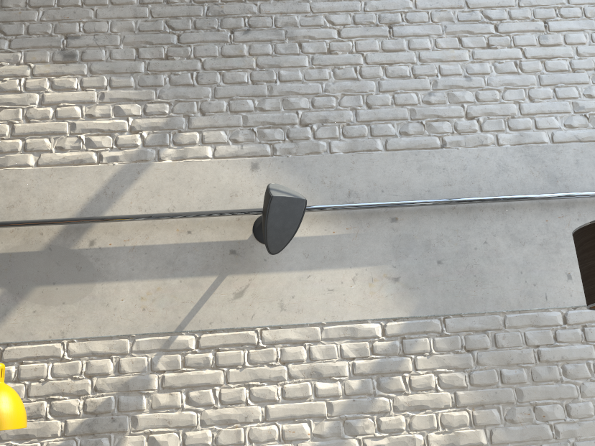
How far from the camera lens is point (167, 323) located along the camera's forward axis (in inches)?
109

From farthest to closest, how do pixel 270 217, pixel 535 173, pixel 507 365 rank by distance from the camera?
pixel 535 173 → pixel 507 365 → pixel 270 217

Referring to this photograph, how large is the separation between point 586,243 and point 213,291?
151 cm

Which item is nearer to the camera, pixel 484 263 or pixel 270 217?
pixel 270 217

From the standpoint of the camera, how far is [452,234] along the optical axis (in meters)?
2.93

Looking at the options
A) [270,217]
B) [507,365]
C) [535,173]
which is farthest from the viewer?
[535,173]

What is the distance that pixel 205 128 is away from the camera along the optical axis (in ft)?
9.86

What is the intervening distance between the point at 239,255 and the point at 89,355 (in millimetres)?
756

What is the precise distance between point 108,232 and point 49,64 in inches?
35.9

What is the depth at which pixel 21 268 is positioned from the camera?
2798 millimetres

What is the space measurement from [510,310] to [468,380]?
0.37 metres

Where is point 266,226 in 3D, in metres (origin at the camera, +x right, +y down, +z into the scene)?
(-0.13, 0.01, 2.62)

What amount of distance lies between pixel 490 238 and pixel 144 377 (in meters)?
1.65

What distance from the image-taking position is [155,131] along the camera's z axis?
2.99 m

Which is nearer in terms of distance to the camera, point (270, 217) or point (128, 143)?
point (270, 217)

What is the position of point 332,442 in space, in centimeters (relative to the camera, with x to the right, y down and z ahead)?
(14, 90, 269)

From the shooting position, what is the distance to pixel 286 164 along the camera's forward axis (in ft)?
9.75

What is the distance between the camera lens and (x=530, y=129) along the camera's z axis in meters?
3.08

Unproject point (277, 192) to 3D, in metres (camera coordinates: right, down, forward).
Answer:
(-0.08, -0.12, 2.61)

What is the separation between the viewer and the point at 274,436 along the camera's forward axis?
2677 millimetres

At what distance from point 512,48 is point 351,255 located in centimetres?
138

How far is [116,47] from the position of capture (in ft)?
10.1
